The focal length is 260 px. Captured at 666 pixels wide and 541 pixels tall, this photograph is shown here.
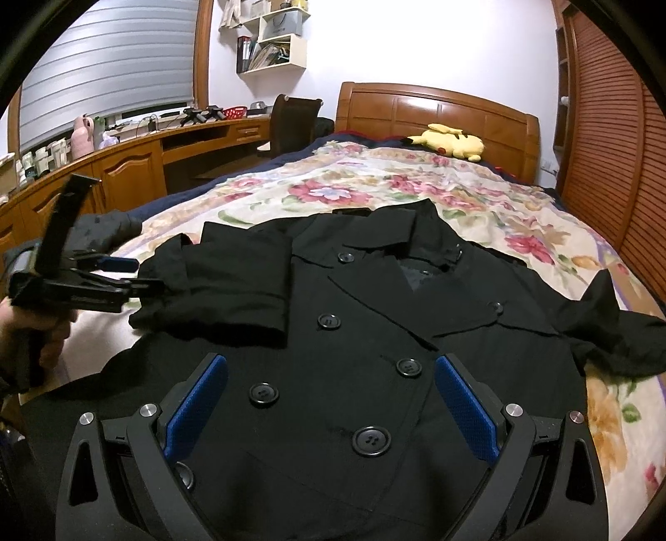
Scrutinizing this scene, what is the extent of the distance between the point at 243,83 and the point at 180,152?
3.460ft

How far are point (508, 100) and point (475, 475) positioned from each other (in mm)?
1943

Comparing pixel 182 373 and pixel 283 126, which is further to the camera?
pixel 283 126

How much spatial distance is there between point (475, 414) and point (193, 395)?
93 mm

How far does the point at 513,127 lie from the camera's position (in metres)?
1.107

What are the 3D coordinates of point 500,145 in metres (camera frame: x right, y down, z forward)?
(1.082, -0.843, 1.183)

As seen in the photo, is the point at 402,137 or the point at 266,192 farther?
the point at 402,137

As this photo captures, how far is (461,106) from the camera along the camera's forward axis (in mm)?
1199

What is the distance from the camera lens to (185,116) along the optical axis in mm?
1298

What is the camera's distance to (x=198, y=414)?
0.251ft

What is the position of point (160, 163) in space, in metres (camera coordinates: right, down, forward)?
(-0.772, -0.578, 1.013)

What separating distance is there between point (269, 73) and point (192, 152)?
104.7 centimetres

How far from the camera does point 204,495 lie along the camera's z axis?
0.311 feet

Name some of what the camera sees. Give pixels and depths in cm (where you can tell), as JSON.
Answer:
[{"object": "black double-breasted coat", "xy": [366, 333]}, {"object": "floral bedspread", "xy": [374, 187], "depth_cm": 56.3}]

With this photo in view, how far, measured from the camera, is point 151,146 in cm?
92.7

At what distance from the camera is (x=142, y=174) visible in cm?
95.8

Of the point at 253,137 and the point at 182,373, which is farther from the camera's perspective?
the point at 253,137

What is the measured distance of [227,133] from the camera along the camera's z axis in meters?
1.348
